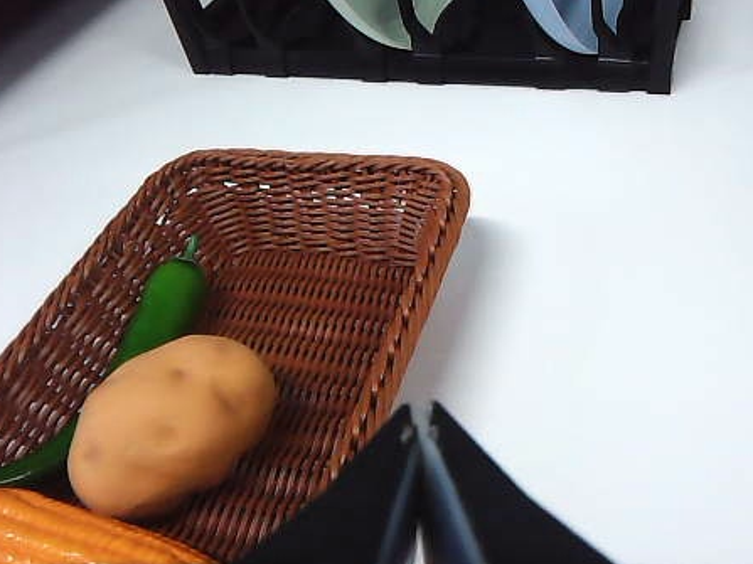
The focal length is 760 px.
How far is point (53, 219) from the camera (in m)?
0.557
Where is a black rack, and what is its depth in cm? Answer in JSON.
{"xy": [263, 27], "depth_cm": 65.4}
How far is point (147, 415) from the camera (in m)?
0.309
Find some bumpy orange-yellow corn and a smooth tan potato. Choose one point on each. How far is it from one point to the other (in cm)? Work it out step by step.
Bumpy orange-yellow corn: pixel (5, 536), depth ≈ 28.4 cm
Smooth tan potato: pixel (174, 418), depth ≈ 30.8 cm
Offset in the image plane ≈ 6.7 cm
Depth offset = 30.8 − 28.4 = 2.4 cm
Straight-line distance = √(offset in the image plane² + depth offset²) = √(6.7² + 2.4²) = 7.1 cm
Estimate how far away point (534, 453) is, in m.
0.353
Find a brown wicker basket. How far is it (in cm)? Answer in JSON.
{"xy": [327, 250], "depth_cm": 45.3}
